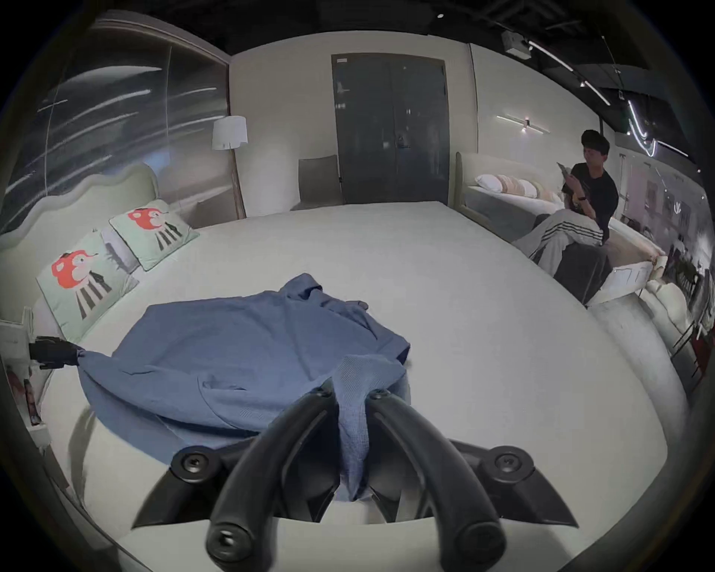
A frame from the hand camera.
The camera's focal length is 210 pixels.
the spot at (x=488, y=242) → the spot at (x=357, y=338) length (feet): 1.9
Distance (the spot at (x=501, y=226), the spot at (x=252, y=145)) (feet): 9.9
the spot at (x=233, y=180) depth (from camera) (feet): 7.1
depth to the spot at (x=260, y=175) (feet): 7.5
